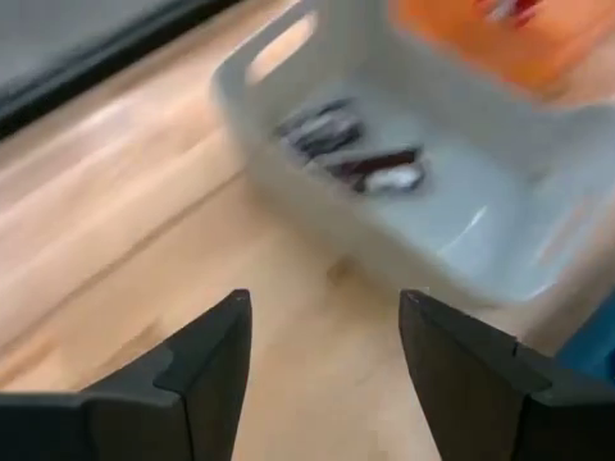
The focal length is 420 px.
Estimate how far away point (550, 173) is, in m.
0.254
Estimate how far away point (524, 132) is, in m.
0.252
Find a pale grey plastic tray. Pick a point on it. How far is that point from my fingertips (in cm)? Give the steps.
Where the fingertips would meet: at (327, 306), depth ≈ 11.0 cm
Pale grey plastic tray: at (474, 241), depth ≈ 26.3 cm
Ahead = object depth - fingertip depth = 26.3 - 11.0 = 15.3 cm
Right of the fingertips ≈ 10.8 cm
Down from the fingertips ≈ -1.5 cm
Total distance = √(ahead² + right² + down²) = √(15.3² + 10.8² + (-1.5)²) = 18.8 cm
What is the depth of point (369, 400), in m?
0.228
